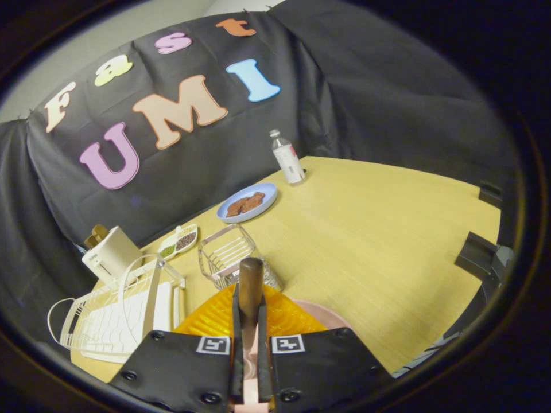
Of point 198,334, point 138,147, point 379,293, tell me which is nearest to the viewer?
point 198,334

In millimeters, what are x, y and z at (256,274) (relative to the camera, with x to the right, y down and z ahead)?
(-10, 43, 97)

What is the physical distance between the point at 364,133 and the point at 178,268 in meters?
1.11

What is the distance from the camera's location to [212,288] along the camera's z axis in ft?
1.01

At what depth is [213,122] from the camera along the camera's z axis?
764 millimetres

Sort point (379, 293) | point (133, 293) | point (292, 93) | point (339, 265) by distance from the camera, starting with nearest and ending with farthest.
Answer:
point (379, 293) < point (339, 265) < point (133, 293) < point (292, 93)

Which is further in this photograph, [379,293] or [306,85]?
[306,85]

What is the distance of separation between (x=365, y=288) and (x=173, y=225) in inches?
35.21

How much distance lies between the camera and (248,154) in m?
0.87

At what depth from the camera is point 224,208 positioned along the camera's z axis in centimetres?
63.5

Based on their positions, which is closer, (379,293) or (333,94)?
(379,293)

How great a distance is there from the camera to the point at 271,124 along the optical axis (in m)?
0.84

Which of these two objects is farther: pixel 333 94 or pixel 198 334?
pixel 333 94

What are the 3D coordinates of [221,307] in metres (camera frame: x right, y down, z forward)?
(-0.032, 0.073, 0.098)

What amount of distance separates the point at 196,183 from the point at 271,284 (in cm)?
73.7

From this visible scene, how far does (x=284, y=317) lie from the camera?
91mm

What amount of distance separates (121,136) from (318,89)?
104.6 centimetres

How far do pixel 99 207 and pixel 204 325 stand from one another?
0.96 metres

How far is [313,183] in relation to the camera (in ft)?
1.90

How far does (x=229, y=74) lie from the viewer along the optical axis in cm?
69.3

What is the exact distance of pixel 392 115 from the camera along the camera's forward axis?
0.68 metres

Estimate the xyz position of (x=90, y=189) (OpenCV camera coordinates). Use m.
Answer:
(-0.861, -0.110, 0.555)

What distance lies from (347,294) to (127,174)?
939 millimetres
